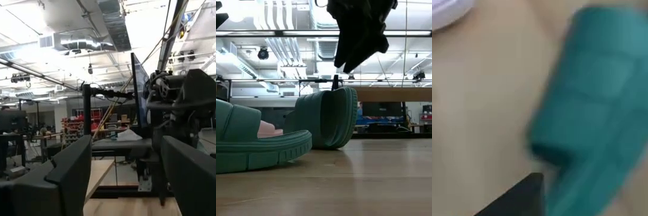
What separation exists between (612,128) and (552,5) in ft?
0.53

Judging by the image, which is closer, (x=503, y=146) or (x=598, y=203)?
(x=598, y=203)

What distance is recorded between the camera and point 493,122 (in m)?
0.26

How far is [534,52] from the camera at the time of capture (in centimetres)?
27.2

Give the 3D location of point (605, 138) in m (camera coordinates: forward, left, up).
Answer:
(0.149, -0.029, -0.013)

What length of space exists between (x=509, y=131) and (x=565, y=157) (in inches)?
4.39

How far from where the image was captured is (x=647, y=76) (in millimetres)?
160

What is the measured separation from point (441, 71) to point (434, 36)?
30 mm

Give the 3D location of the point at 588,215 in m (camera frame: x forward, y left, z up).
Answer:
(0.149, -0.021, -0.047)

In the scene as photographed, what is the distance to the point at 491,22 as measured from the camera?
282 mm

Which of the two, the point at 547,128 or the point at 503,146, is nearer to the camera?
the point at 547,128

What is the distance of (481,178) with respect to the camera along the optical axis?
0.820 feet

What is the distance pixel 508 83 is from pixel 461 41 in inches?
2.00

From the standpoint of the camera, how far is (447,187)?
9.86 inches

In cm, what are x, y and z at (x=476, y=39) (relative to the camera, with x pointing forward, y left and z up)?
(27.9, 4.8, 5.2)

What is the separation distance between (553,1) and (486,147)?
0.13 m

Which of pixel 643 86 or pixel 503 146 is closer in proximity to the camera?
pixel 643 86

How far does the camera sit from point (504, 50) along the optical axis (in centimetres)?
27.5

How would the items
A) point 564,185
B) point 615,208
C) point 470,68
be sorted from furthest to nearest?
1. point 470,68
2. point 615,208
3. point 564,185

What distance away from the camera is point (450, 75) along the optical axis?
273 mm

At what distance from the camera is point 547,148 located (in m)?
0.16

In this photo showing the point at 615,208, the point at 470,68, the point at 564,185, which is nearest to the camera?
the point at 564,185

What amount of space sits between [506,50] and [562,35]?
45 mm
